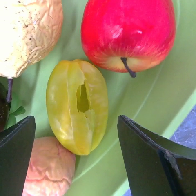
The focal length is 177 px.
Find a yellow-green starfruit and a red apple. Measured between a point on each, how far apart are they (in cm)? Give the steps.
Yellow-green starfruit: at (77, 106), depth ≈ 15.3 cm
Red apple: at (128, 34), depth ≈ 12.3 cm
Gap across the image ≈ 6.3 cm
Depth gap = 15.3 - 12.3 = 3.0 cm
Total distance = sqrt(gap across the image^2 + depth gap^2) = sqrt(6.3^2 + 3.0^2) = 7.0 cm
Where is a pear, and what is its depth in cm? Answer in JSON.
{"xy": [14, 34], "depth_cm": 11.7}
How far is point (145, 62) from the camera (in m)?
0.144
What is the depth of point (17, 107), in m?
0.169
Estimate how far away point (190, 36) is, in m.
0.160
